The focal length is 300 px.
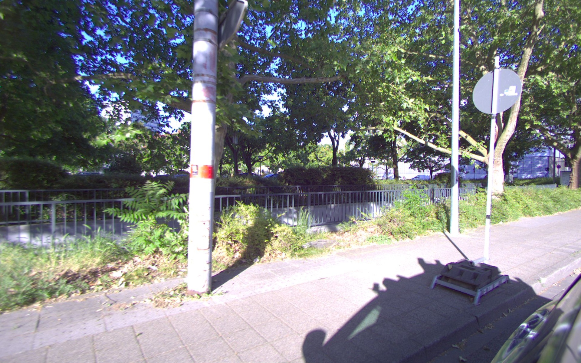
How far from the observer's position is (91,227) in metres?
4.11

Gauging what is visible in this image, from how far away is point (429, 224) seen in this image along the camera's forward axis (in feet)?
25.3

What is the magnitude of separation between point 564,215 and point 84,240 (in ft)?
53.5

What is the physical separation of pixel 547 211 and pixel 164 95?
46.8 ft

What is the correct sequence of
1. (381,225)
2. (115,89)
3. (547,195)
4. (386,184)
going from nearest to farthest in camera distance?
(115,89) < (381,225) < (547,195) < (386,184)

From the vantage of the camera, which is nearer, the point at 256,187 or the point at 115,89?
the point at 115,89

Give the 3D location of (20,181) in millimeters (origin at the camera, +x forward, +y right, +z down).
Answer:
(8525, -7559, 97)

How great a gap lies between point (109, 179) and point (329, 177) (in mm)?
9947

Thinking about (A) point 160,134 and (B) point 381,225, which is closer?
(B) point 381,225

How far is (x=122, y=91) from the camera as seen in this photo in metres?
4.92

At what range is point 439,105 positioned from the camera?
33.8m

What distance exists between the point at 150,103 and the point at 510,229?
30.8 ft

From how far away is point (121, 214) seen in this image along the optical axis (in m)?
4.32

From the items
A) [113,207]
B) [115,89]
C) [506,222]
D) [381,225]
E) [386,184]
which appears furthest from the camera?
[386,184]

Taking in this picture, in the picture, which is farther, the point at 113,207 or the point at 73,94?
the point at 73,94

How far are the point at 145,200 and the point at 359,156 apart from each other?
33948 millimetres

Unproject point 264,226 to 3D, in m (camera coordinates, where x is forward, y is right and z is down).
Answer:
(11.94, -0.87, 1.84)

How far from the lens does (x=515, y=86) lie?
13.2 feet

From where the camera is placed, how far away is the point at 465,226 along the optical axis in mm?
7588

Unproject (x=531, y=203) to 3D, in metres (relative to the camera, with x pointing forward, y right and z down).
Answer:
(10.82, 8.83, 0.87)

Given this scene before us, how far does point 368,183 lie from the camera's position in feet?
53.0

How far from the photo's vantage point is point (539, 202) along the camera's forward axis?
1172 cm

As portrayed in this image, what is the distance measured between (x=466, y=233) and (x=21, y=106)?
15.9 meters
